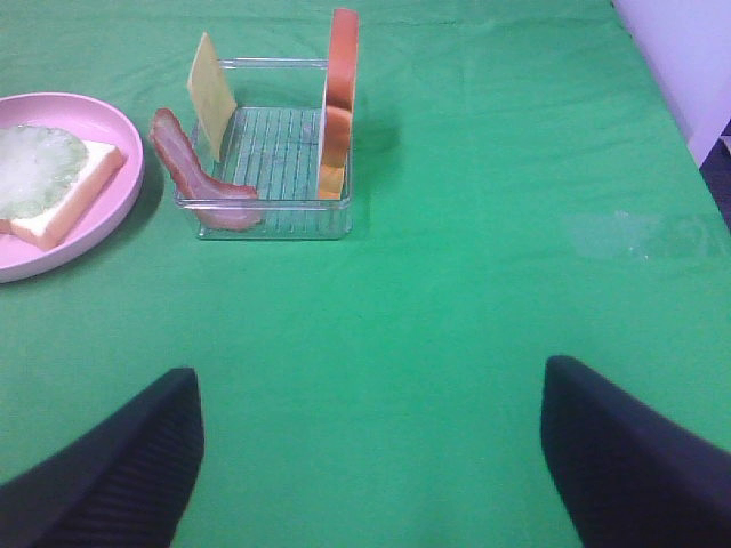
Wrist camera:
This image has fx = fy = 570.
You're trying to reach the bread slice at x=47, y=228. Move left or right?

left

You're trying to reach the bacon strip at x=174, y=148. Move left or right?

left

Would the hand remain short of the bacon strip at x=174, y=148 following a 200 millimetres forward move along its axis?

yes

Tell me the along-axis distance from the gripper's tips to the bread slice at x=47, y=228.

0.318 metres

